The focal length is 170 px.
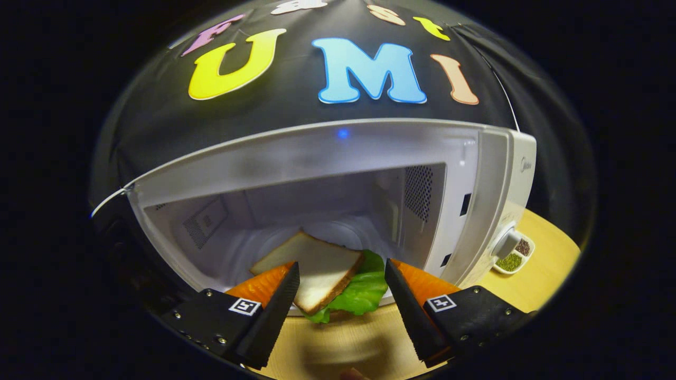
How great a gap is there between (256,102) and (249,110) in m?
0.028

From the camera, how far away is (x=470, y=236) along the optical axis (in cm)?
11.5

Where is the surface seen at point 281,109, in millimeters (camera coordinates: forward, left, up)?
(339, 137, 226)

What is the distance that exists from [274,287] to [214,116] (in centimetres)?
44.9

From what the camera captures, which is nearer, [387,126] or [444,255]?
[387,126]

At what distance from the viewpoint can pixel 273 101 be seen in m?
0.327

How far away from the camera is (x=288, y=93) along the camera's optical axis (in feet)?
1.079

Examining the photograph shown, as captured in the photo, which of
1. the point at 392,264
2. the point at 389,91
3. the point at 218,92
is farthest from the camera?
the point at 389,91

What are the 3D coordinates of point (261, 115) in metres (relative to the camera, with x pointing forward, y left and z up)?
(0.332, 0.186, 0.210)

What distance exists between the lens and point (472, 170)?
3.92 inches

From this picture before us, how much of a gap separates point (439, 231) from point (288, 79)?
0.458 metres

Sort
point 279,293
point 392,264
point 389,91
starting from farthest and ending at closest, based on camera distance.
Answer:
point 389,91
point 392,264
point 279,293

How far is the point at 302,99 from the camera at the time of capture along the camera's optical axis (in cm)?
34.2

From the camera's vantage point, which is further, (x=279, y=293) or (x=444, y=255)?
(x=444, y=255)

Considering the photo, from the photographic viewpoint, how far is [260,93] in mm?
311

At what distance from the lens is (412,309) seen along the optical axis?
0.220ft

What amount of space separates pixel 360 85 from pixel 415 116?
18.6 cm

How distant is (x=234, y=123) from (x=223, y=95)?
0.100 metres

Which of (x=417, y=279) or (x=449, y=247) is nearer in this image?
(x=417, y=279)

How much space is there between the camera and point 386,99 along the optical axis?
380 millimetres

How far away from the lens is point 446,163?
0.097 metres

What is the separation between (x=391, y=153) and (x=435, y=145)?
3.2 centimetres

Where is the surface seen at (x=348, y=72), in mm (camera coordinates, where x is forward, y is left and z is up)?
(339, -23, 366)
